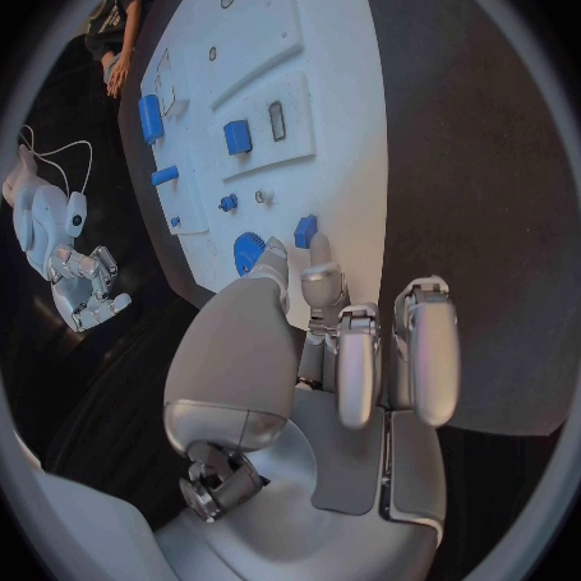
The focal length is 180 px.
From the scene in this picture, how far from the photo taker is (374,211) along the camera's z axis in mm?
118

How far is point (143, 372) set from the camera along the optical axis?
1.897ft

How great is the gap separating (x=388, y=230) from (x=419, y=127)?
6.5 cm

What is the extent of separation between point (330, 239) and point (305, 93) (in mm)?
99

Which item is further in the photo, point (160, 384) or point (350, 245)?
point (160, 384)

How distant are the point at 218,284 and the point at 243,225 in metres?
0.152

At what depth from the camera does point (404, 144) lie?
3.34 inches

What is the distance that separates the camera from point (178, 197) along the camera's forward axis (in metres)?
0.241

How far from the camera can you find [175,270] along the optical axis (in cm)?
49.0

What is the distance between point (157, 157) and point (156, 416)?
63.1cm

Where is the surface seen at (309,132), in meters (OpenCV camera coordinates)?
(0.014, -0.094, 0.109)

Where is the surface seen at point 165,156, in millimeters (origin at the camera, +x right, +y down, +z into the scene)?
(-223, -190, 227)

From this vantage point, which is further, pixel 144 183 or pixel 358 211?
pixel 144 183

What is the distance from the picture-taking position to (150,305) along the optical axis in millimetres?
970

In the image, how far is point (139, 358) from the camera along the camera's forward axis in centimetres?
63.7

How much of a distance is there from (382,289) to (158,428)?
69.4 centimetres

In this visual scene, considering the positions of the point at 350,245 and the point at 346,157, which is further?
the point at 350,245

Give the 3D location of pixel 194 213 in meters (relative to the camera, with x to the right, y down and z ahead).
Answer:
(-0.148, -0.094, 0.236)

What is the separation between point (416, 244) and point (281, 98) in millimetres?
137

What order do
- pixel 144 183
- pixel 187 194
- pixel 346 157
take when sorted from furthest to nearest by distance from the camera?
pixel 144 183, pixel 187 194, pixel 346 157

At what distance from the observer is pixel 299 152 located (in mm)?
119

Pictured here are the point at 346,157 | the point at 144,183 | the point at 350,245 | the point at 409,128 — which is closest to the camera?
the point at 409,128

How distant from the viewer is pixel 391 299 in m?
0.143
